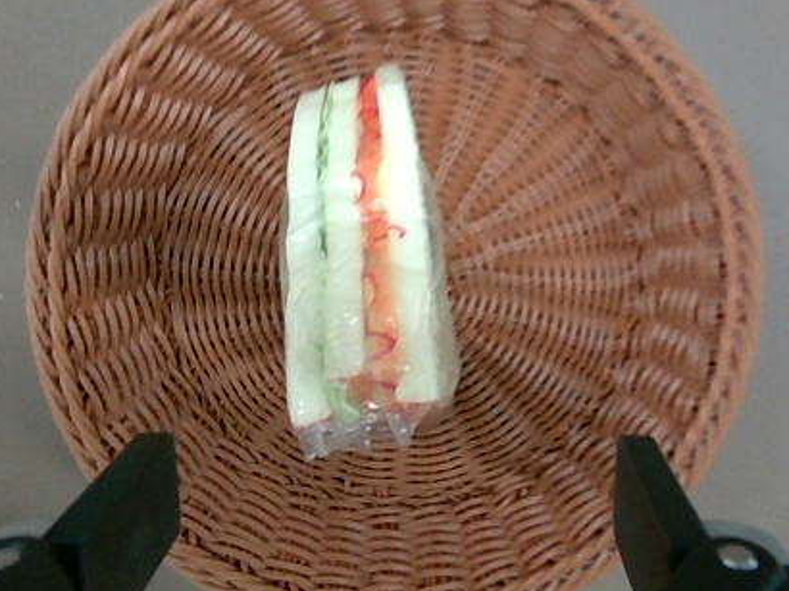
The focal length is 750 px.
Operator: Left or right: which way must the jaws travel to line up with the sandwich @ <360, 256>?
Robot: left
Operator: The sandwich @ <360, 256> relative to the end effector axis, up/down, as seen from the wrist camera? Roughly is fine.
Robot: up 0.02 meters
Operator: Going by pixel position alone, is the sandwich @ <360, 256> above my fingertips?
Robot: yes
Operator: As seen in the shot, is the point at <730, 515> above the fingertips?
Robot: no
